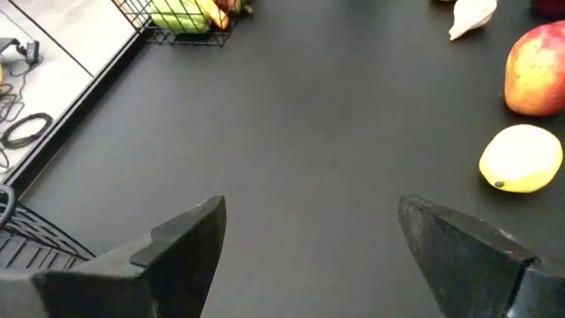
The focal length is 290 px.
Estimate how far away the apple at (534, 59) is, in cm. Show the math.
Real size ≈ 8.3 cm
Edges: (534, 28), (534, 115)
Apparent size = 115 - 28 = 87 px
Distance from the camera = focal length × real size / apparent size = 290 × 8.3 / 87 = 27.7 cm
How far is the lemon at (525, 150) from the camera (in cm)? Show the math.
Real size ≈ 6.2 cm
Edges: (505, 191), (537, 127)
Apparent size = √((537 - 505)² + (191 - 127)²) = 72 px
Distance from the camera = focal length × real size / apparent size = 290 × 6.2 / 72 = 25.0 cm
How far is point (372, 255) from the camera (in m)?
0.26
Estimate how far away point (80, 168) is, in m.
0.37
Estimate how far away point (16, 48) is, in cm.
233.5
